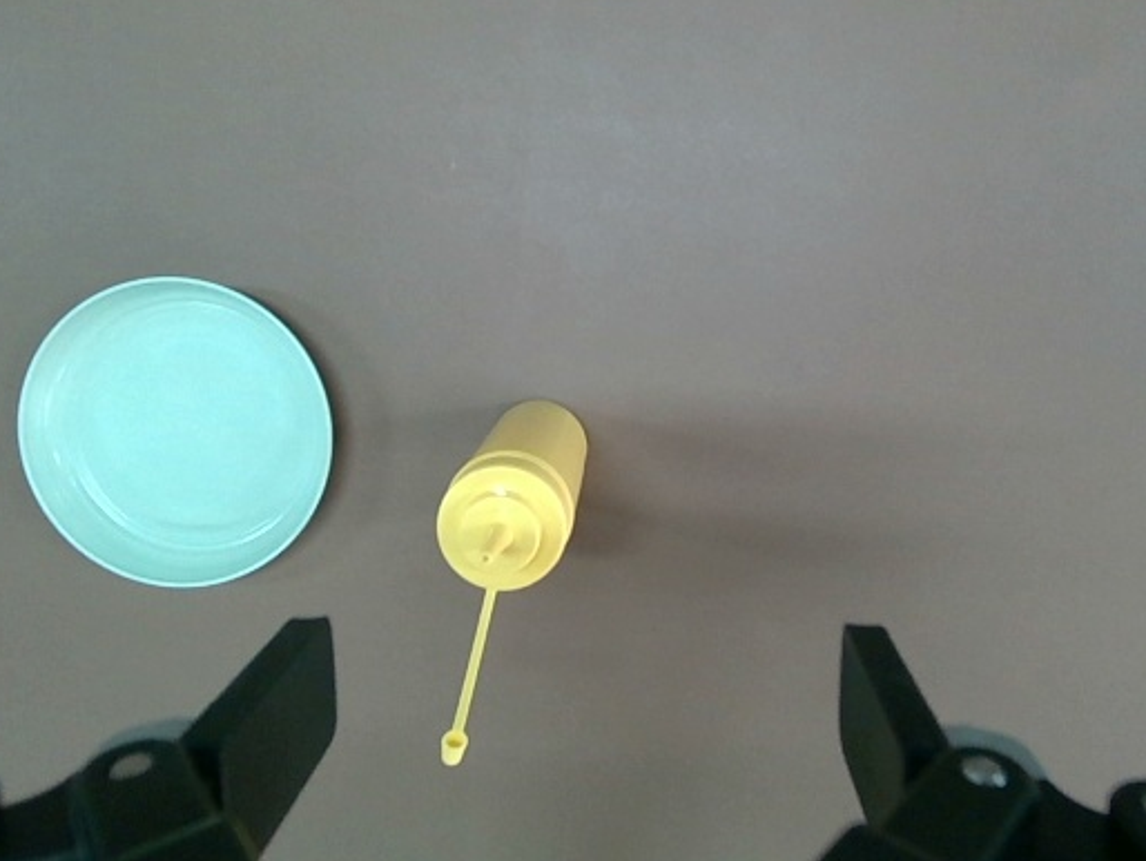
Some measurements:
(1) Suppose the mint-green plate located at x=172, y=416 gets bumped rightward in the photo. Does that move it toward the centre?
Solution: Yes
(2) Would it be wrong to say the mint-green plate located at x=172, y=416 is in the right half of the picture?
Solution: Yes
